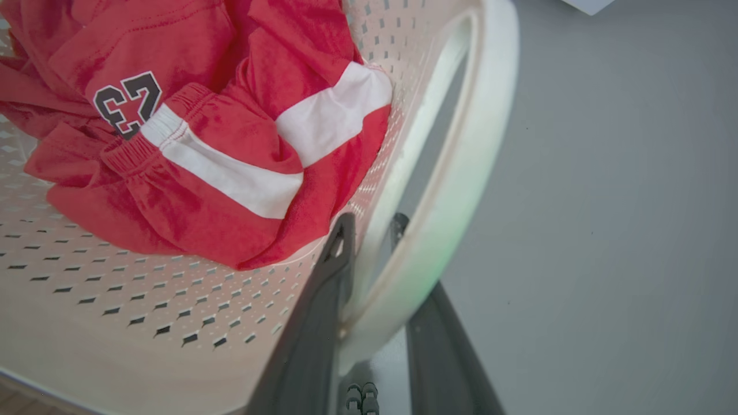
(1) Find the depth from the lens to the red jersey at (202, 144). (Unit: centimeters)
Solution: The red jersey at (202, 144) sits about 16.8 cm away.
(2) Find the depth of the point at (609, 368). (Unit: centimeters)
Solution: The point at (609, 368) sits about 23.9 cm away.
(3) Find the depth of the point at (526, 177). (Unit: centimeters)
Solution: The point at (526, 177) sits about 23.7 cm away.
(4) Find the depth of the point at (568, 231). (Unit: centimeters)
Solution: The point at (568, 231) sits about 23.8 cm away.
